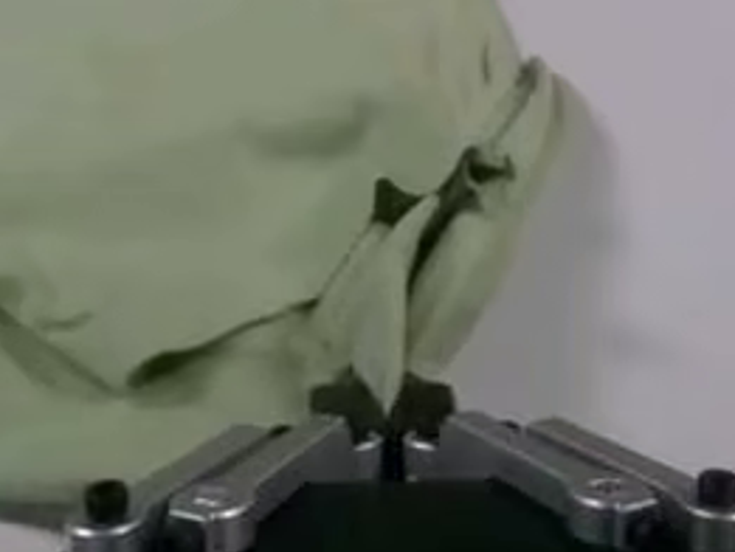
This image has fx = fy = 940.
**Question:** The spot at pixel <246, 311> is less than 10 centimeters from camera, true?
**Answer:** No

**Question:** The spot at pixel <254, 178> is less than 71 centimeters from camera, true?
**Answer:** Yes

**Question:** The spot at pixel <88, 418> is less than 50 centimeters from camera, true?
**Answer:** Yes

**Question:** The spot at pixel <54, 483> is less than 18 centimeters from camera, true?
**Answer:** No

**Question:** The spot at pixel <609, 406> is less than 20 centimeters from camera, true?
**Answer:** No

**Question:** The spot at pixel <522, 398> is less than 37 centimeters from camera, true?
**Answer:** Yes

